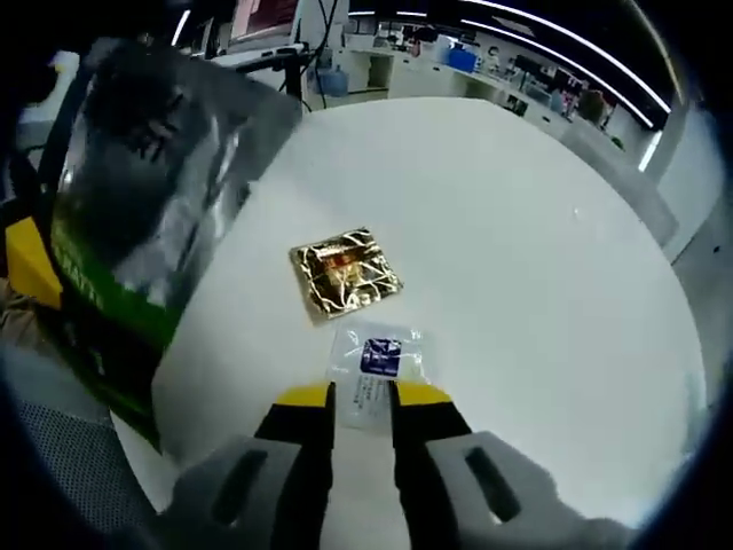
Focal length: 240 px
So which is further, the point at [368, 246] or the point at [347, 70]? point at [347, 70]
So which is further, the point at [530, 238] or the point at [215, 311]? point at [530, 238]
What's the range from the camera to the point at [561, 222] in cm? 23.7
